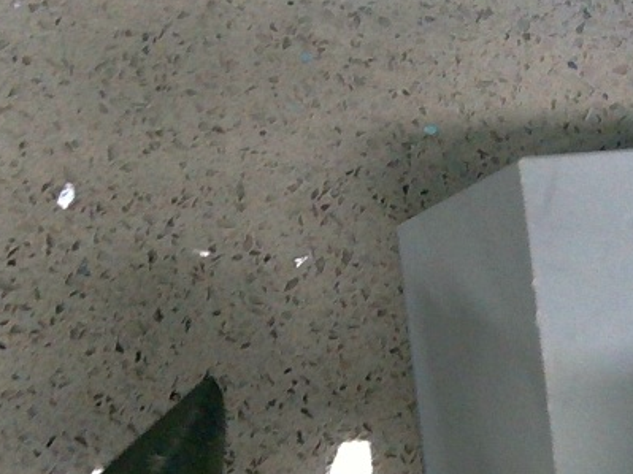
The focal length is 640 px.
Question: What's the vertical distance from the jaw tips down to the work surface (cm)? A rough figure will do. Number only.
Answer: 6

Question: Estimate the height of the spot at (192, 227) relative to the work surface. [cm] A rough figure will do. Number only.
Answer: 0

